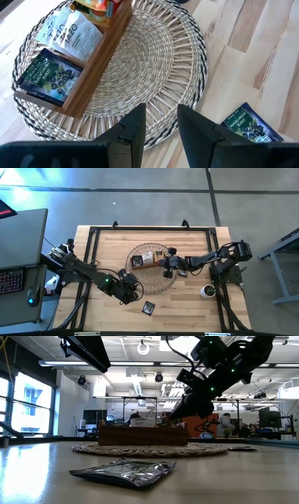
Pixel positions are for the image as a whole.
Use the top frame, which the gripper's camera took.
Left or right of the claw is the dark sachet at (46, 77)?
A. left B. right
A
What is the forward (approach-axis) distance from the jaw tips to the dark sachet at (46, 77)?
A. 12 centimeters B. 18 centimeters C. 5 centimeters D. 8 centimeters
A
